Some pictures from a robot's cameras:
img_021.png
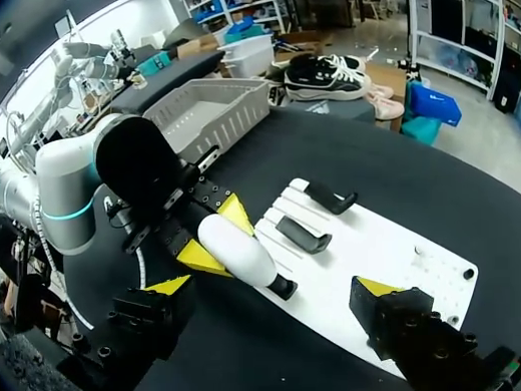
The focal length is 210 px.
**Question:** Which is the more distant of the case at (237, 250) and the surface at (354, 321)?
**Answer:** The surface at (354, 321)

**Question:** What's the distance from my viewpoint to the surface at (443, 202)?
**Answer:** Around 21.7 centimeters

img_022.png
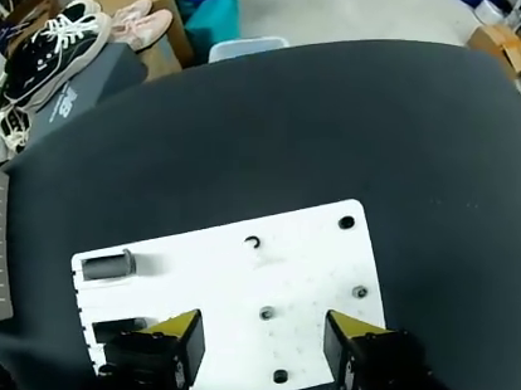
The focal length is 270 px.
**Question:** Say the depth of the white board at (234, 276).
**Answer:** Around 21.5 centimeters

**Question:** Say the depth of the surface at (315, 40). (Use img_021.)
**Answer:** Around 206.5 centimeters

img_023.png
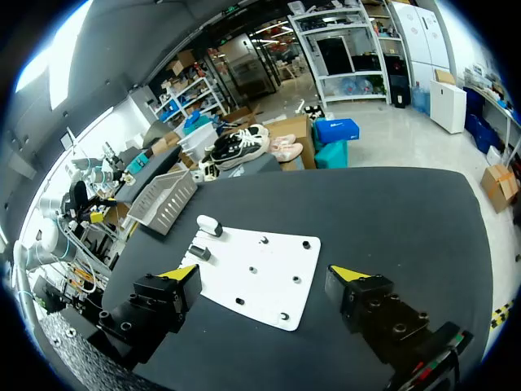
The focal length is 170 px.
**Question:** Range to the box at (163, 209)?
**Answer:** Around 47.6 centimeters

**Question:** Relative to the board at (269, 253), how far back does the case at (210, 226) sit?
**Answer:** Around 4.7 centimeters

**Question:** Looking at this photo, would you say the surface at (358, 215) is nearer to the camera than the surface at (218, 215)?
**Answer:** Yes

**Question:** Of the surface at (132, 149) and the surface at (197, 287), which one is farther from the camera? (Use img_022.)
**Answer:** The surface at (132, 149)

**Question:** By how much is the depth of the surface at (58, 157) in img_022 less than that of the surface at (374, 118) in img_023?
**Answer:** 149.0 centimeters

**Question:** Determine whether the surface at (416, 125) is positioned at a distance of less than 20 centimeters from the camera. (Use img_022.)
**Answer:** No

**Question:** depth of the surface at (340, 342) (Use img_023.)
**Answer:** Around 15.9 centimeters

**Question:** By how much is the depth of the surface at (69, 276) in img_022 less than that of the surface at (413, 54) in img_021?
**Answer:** 149.3 centimeters

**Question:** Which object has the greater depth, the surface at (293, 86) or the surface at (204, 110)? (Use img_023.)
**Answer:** The surface at (293, 86)

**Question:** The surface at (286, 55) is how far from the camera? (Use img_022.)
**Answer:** Around 27.7 centimeters

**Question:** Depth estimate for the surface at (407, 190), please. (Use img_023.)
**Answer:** Around 25.6 centimeters

